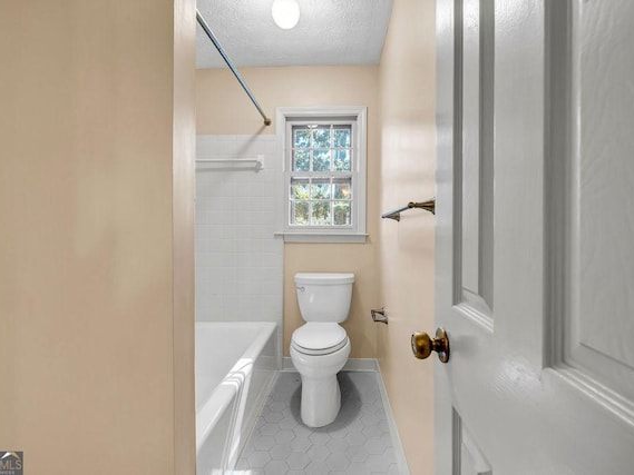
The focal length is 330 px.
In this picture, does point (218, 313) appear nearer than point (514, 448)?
No

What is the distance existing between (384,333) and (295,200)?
1.20 metres

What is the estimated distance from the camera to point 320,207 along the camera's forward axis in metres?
2.65

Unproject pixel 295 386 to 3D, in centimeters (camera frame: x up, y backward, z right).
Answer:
(-101, -225, -15)

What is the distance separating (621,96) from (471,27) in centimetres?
32

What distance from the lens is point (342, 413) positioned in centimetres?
190

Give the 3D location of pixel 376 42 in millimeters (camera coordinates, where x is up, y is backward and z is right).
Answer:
(1304, -2239, 392)

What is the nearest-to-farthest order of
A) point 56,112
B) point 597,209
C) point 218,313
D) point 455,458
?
point 597,209, point 455,458, point 56,112, point 218,313

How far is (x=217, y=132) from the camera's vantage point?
8.34 feet

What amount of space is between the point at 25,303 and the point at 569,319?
1.14 m

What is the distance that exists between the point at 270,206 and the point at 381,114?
1.04m

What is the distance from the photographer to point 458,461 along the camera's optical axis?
1.79 feet

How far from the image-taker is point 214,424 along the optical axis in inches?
47.1

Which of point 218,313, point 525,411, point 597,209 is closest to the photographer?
point 597,209

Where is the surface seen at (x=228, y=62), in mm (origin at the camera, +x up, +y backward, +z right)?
(826, -1564, -418)

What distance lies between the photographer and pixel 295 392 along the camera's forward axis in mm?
2169

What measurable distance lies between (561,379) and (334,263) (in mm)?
2254

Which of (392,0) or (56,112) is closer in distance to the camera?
(56,112)

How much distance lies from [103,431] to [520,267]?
1.05 m

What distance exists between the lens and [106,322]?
0.86 meters

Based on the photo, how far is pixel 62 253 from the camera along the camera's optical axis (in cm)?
86

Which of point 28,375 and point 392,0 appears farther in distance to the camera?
point 392,0

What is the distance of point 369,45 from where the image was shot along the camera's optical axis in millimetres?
2264
